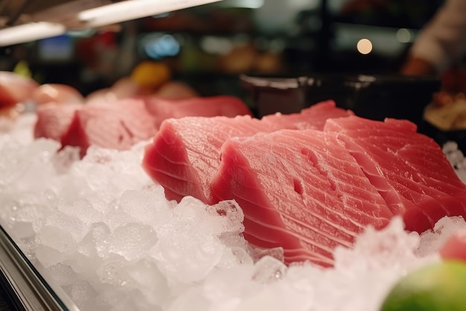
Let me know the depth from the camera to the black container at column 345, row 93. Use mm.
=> 982 mm
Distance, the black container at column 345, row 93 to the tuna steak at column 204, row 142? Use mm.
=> 289 mm
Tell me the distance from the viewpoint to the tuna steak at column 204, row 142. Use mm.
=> 758 mm
